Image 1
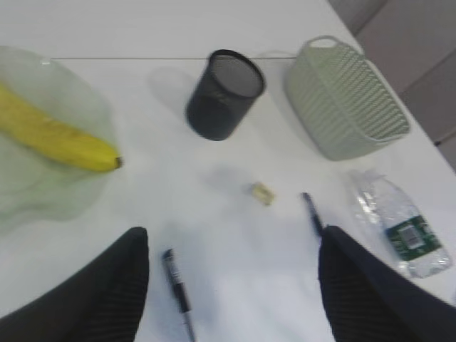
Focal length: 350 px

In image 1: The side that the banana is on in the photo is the left.
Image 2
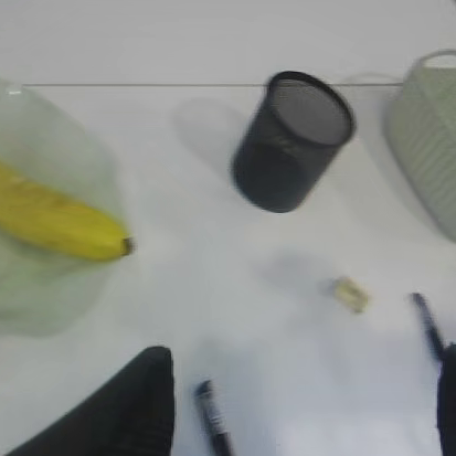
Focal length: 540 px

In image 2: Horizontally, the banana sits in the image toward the left.
